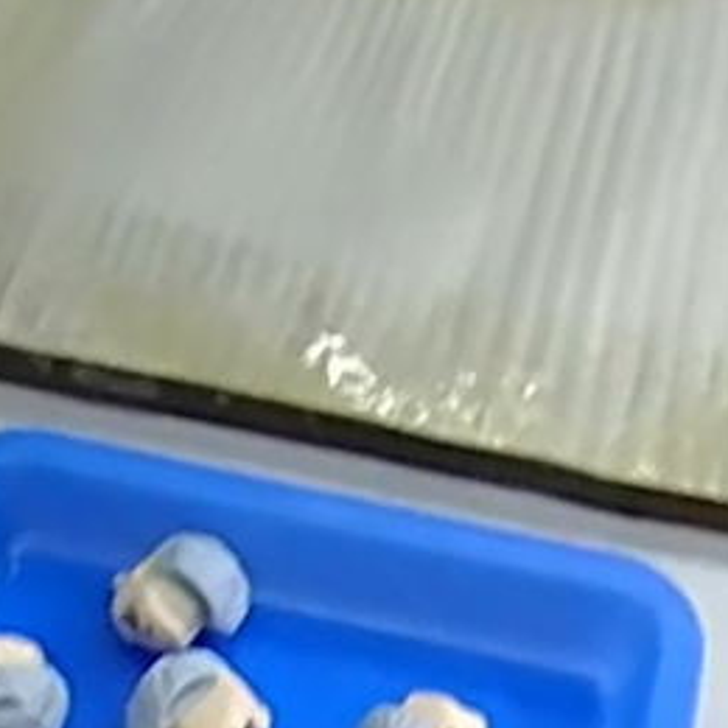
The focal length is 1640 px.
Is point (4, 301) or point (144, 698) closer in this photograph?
point (144, 698)

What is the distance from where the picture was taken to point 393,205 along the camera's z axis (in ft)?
1.526

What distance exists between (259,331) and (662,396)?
0.105 metres

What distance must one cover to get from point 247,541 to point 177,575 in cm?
2.1

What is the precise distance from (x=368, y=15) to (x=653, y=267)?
0.135m

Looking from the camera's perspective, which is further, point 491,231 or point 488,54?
point 488,54

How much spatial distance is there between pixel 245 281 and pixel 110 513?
9.0 centimetres

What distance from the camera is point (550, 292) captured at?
44.7 cm

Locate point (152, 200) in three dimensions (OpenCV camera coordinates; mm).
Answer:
(-58, -45, 455)

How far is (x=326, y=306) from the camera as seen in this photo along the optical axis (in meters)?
0.434

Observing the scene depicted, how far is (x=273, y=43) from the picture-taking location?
1.678ft

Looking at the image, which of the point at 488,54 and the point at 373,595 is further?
the point at 488,54

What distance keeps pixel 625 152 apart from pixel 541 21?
0.210ft

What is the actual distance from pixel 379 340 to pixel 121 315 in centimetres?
6.6

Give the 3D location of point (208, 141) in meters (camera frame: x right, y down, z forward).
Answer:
(-0.044, -0.064, 0.476)

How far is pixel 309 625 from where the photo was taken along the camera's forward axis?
37.0 cm

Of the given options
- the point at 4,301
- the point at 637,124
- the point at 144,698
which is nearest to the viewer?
the point at 144,698

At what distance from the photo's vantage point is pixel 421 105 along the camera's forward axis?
497mm

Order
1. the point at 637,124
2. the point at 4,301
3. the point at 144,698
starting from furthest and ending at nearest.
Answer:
1. the point at 637,124
2. the point at 4,301
3. the point at 144,698

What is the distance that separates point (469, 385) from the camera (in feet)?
1.388

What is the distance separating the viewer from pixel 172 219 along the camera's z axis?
450mm

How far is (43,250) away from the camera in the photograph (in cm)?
44.1

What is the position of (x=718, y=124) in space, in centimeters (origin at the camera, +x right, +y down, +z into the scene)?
(10.7, -7.3, 49.1)
